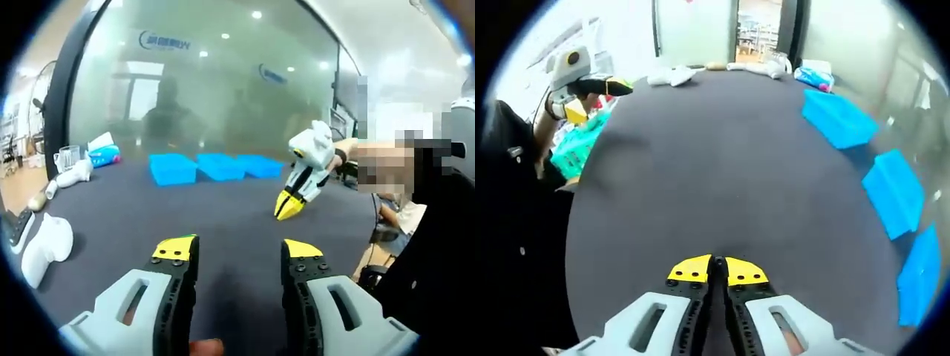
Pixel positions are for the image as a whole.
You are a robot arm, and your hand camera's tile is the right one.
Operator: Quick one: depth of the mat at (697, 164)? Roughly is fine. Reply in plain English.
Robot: 7 inches, roughly.
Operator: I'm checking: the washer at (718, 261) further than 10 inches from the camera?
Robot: no
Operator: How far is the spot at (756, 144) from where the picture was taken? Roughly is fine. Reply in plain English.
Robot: About 8 inches.
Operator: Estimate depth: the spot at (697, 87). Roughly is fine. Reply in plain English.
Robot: Looks like 13 inches.
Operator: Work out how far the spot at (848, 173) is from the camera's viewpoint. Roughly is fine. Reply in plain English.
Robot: It's 7 inches away.
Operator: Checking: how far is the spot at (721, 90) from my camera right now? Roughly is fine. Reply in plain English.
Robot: Approximately 12 inches.
